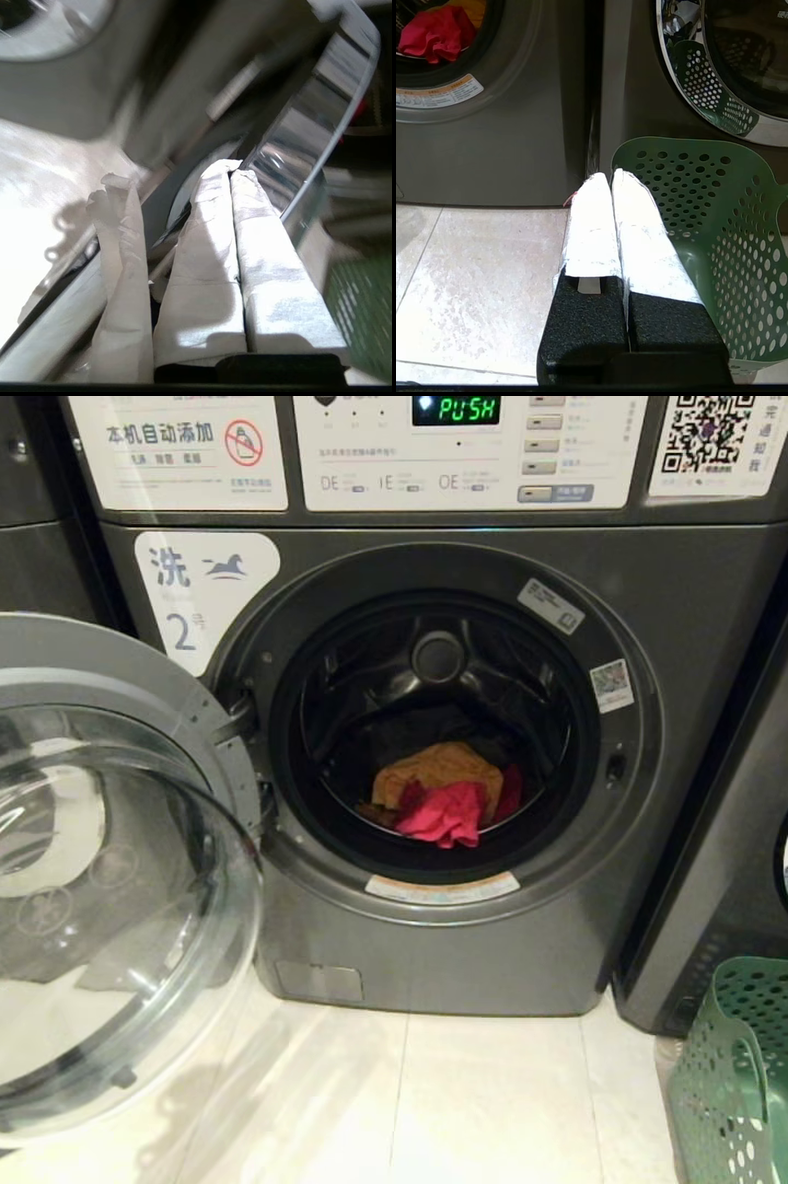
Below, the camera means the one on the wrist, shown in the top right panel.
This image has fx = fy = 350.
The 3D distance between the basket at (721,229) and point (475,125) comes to 0.556 m.
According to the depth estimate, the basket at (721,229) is 0.744 m from the camera.
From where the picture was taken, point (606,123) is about 0.701 m away.
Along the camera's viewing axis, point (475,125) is 0.707 m out.
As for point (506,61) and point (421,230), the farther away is point (421,230).
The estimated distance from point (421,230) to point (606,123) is 0.551 m.
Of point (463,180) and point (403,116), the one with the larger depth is point (463,180).
